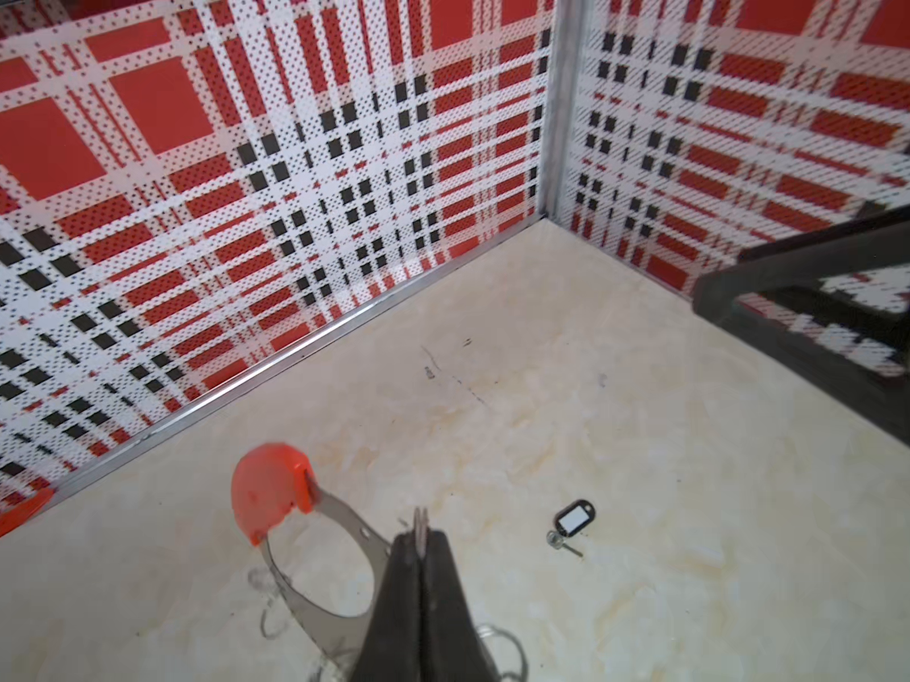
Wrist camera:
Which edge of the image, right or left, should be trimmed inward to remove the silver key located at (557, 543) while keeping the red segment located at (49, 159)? right
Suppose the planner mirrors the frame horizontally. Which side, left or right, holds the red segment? right
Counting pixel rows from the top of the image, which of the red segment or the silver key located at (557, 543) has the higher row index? the silver key
